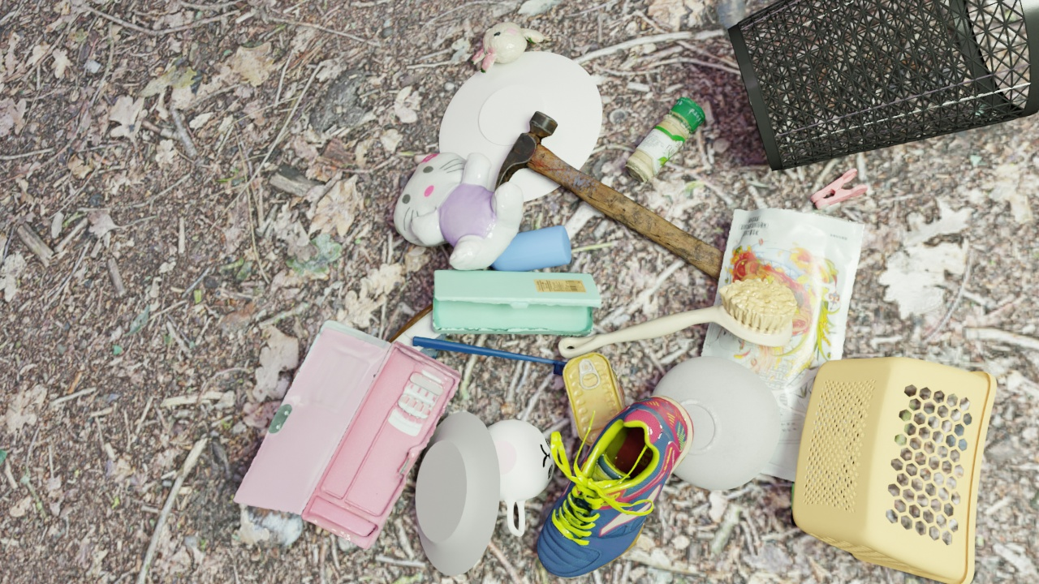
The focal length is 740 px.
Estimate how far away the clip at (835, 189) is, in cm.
82.4
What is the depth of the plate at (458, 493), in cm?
80.8
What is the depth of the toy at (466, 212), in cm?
91.1
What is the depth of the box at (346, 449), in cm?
84.1
